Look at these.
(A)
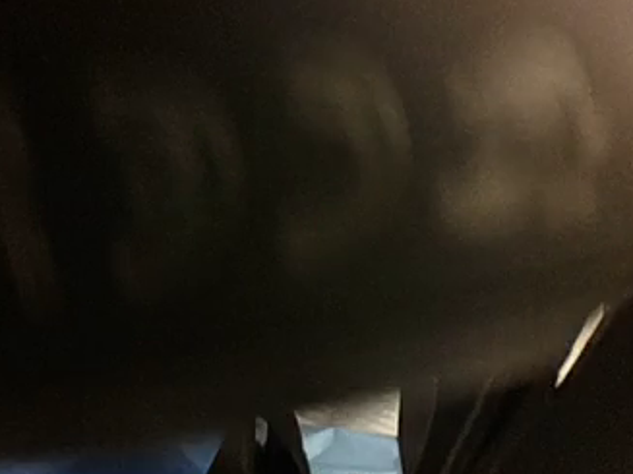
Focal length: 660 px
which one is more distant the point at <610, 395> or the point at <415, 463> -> The point at <415, 463>
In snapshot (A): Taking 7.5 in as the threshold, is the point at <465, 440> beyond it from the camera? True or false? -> False
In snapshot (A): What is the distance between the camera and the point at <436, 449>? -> 3.7 in
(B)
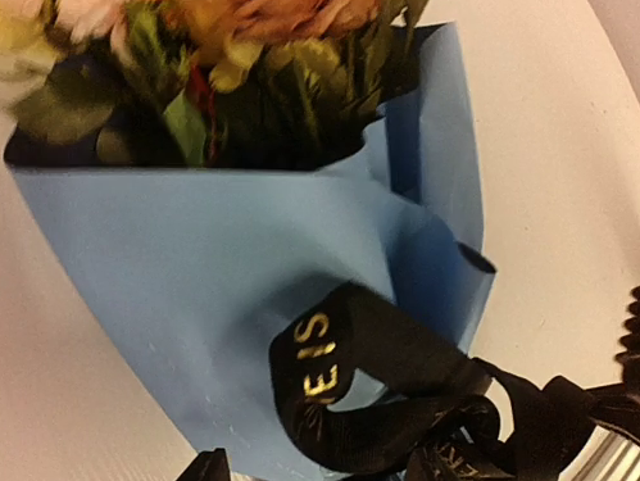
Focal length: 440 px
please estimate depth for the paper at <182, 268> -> 5.0 in
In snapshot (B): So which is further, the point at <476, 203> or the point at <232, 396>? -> The point at <476, 203>
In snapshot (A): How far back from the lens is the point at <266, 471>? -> 6.2 in
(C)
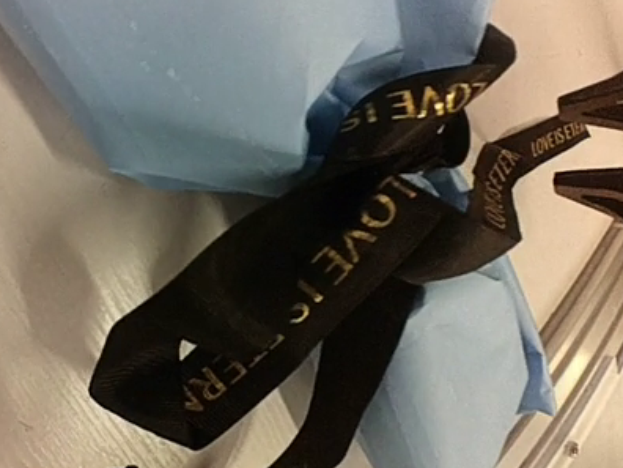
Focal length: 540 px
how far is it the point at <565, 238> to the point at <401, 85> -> 9.7 in
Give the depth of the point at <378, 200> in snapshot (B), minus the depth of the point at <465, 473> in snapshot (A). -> 2.1 in
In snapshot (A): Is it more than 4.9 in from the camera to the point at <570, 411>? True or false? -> False
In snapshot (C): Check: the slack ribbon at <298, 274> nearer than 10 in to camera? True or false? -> True
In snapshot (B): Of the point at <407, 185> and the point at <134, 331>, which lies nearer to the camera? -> The point at <134, 331>
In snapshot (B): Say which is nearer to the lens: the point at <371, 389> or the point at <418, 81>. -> The point at <371, 389>
